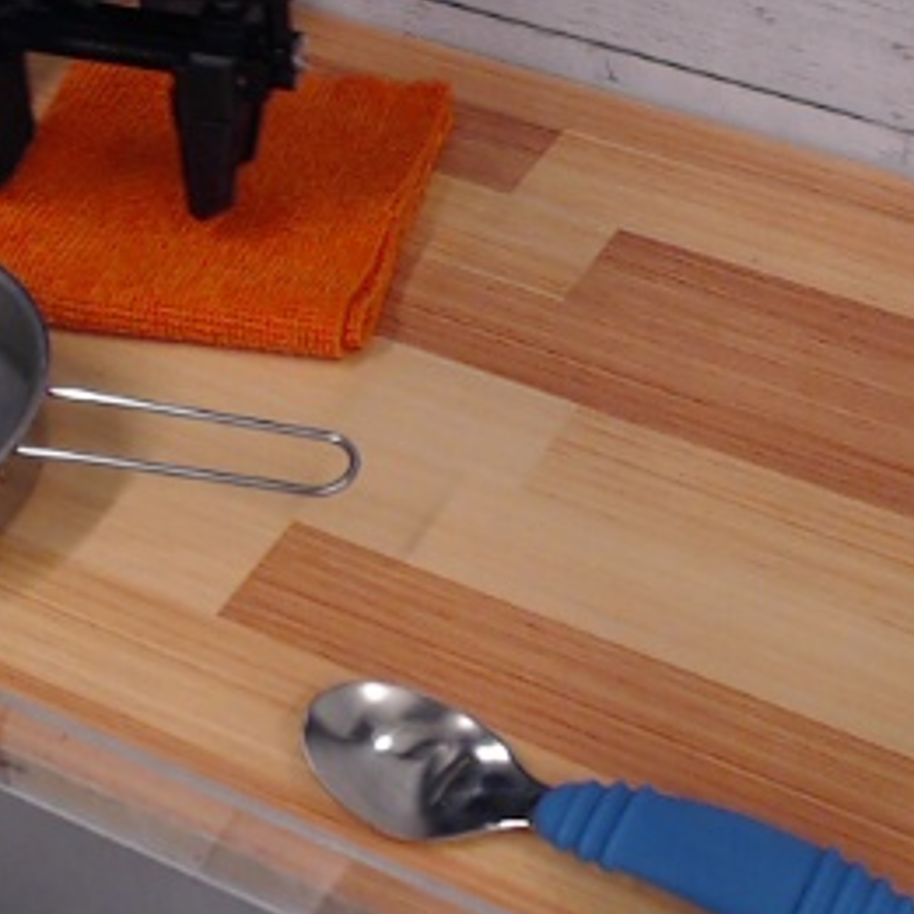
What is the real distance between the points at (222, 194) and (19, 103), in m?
0.06
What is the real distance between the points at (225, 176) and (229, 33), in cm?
3.7
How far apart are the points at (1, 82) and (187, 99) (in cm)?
5.9
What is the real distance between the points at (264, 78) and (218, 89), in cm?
1.3
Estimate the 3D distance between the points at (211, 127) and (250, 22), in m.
0.03
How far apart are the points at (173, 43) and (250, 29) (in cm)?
1.8
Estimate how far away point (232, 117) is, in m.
0.49
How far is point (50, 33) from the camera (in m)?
0.49
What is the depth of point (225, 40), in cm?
47.9
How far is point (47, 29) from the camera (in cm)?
49.0
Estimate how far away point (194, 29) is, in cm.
48.8
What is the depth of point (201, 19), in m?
0.49
